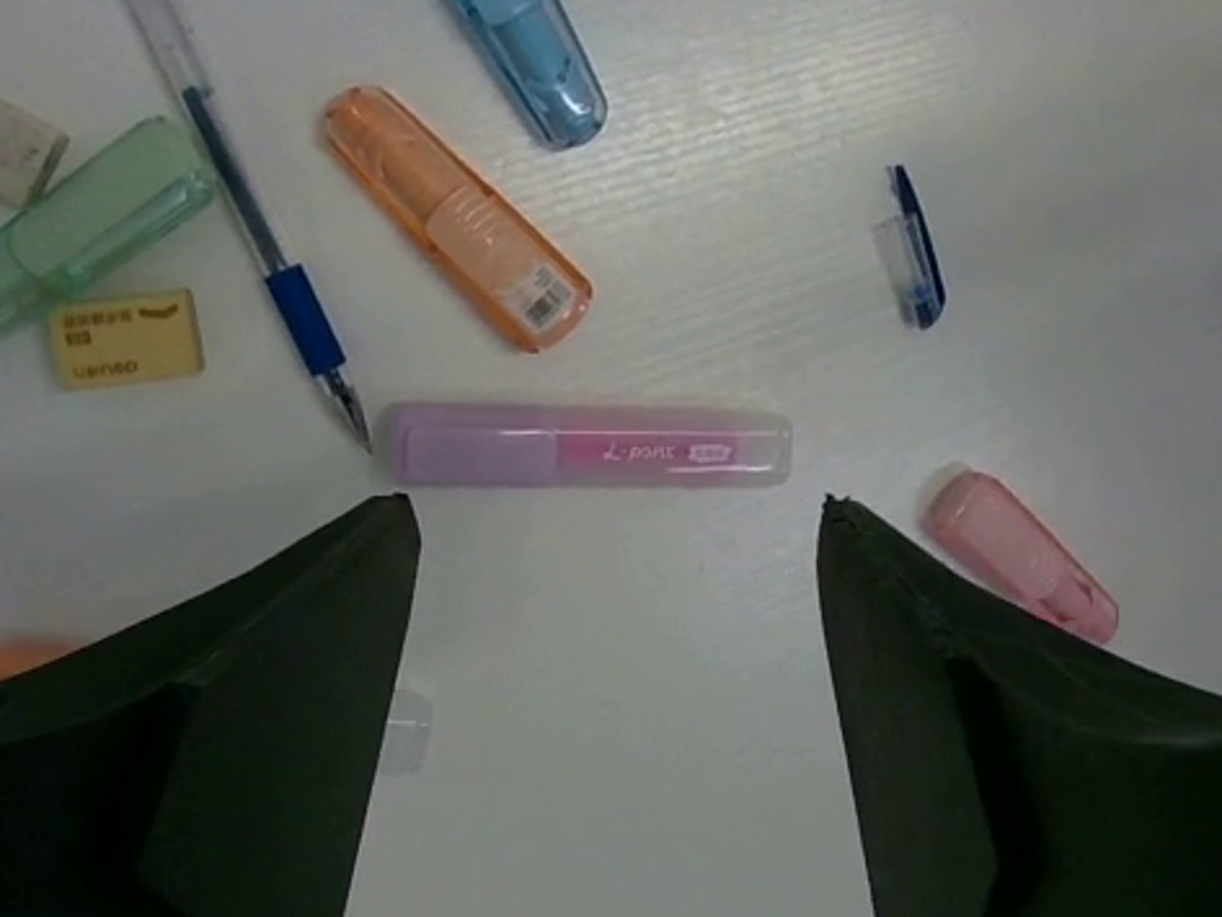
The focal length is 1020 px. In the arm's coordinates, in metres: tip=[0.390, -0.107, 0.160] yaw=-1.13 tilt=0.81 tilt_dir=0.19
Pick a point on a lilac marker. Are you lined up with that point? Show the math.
Lilac marker: at (440, 445)
Spot straight below the gripper: (502, 418)
Offset right in the image ≈ -0.018 m
Offset up in the image ≈ -0.007 m
Image right, in the arm's axes = (cos(yaw), sin(yaw)) = (cos(-1.13), sin(-1.13)) = (0.427, -0.904)
Image up, in the arm's axes = (-sin(yaw), cos(yaw)) = (0.904, 0.427)
Move = offset right * image right + offset up * image up = -0.018 * (0.427, -0.904) + (-0.007) * (0.904, 0.427) = (-0.014, 0.013) m
Target = tip + move = (0.390, -0.107) + (-0.014, 0.013) = (0.376, -0.094) m
Distance to move = sqrt((-0.014)^2 + 0.013^2) = 0.019 m
Lined up (within 0.02 m)? 0.019 < 0.02, so yes
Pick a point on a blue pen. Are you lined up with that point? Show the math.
Blue pen: at (153, 11)
Spot straight below the gripper: (502, 418)
Offset right in the image ≈ -0.085 m
Offset up in the image ≈ 0.105 m
Image right, in the arm's axes = (cos(yaw), sin(yaw)) = (cos(-1.13), sin(-1.13)) = (0.427, -0.904)
Image up, in the arm's axes = (-sin(yaw), cos(yaw)) = (0.904, 0.427)
Move = offset right * image right + offset up * image up = -0.085 * (0.427, -0.904) + 0.105 * (0.904, 0.427) = (0.059, 0.122) m
Target = tip + move = (0.390, -0.107) + (0.059, 0.122) = (0.449, 0.015) m
Distance to move = sqrt(0.059^2 + 0.122^2) = 0.136 m
Lined up (within 0.02 m)? 0.136 >= 0.02, so no
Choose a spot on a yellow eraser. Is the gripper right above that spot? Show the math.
Yellow eraser: at (122, 339)
Spot straight below the gripper: (502, 418)
Offset right in the image ≈ -0.095 m
Offset up in the image ≈ 0.024 m
Image right, in the arm's axes = (cos(yaw), sin(yaw)) = (cos(-1.13), sin(-1.13)) = (0.427, -0.904)
Image up, in the arm's axes = (-sin(yaw), cos(yaw)) = (0.904, 0.427)
Move = offset right * image right + offset up * image up = -0.095 * (0.427, -0.904) + 0.024 * (0.904, 0.427) = (-0.019, 0.096) m
Target = tip + move = (0.390, -0.107) + (-0.019, 0.096) = (0.371, -0.011) m
Distance to move = sqrt((-0.019)^2 + 0.096^2) = 0.098 m
Lined up (within 0.02 m)? 0.098 >= 0.02, so no
